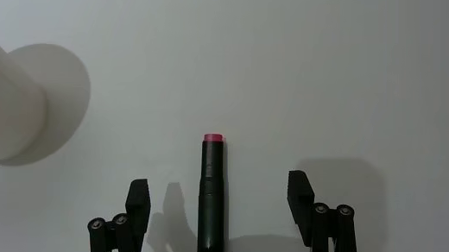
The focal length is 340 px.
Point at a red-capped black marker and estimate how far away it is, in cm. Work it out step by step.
Position in the image: (211, 185)
Edges: (199, 195), (224, 195)
Span in the image = 224 - 199 = 25 px
Physical span ≈ 1.5 cm
Distance = focal length × physical span / span in the image = 340 × 1.5 / 25 = 20.4 cm
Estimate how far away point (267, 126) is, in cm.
24.0
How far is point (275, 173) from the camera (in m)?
0.23
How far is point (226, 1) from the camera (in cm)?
28.0
